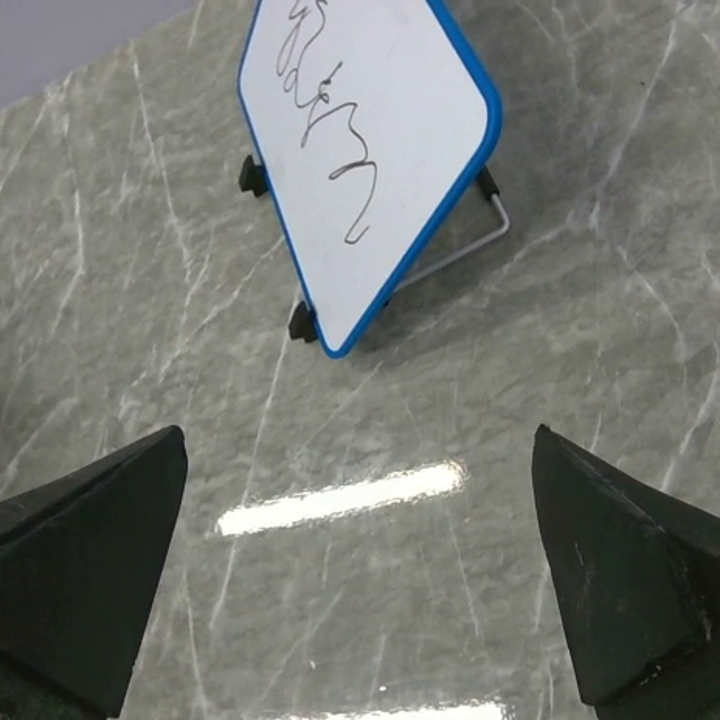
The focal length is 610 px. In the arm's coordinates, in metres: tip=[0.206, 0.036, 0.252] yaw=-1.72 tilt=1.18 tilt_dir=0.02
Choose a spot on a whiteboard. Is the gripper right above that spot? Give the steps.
Whiteboard: pixel (370, 101)
Where the gripper would land: (533, 502)
Offset right in the picture ≈ -0.059 m
Offset up in the picture ≈ 0.223 m
Picture right, in the arm's axes = (cos(yaw), sin(yaw)) = (cos(-1.72), sin(-1.72)) = (-0.149, -0.989)
Picture up, in the arm's axes = (-sin(yaw), cos(yaw)) = (0.989, -0.149)
Move = offset right * picture right + offset up * picture up = -0.059 * (-0.149, -0.989) + 0.223 * (0.989, -0.149) = (0.229, 0.025) m
Goal = tip + move = (0.206, 0.036) + (0.229, 0.025) = (0.435, 0.061) m
Length of the move = sqrt(0.229^2 + 0.025^2) = 0.230 m
Lined up (within 0.02 m)? 0.230 >= 0.02, so no
